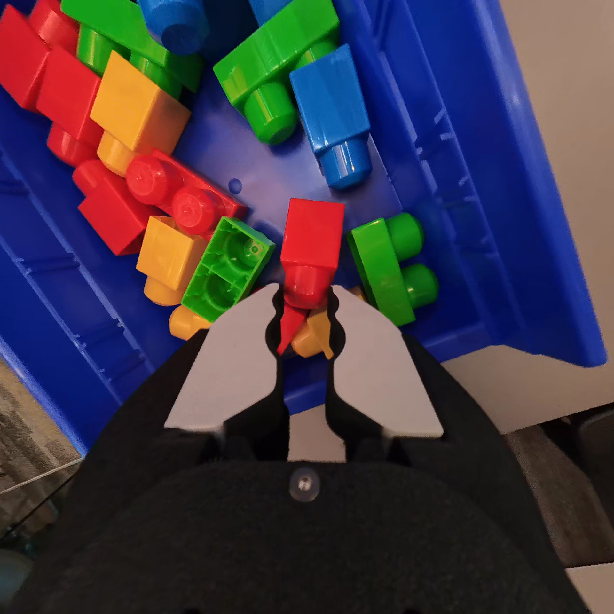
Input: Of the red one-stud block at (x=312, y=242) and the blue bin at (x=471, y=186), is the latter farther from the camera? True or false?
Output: False.
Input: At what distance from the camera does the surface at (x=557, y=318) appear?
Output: Seen from the camera, the surface at (x=557, y=318) lies at a depth of 8.6 cm.
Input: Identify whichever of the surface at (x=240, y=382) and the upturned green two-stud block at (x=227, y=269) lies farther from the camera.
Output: From the camera's viewpoint, the farther of the surface at (x=240, y=382) and the upturned green two-stud block at (x=227, y=269) is the upturned green two-stud block at (x=227, y=269).
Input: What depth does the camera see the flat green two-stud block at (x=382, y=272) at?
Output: The camera is separated from the flat green two-stud block at (x=382, y=272) by 14.6 cm.
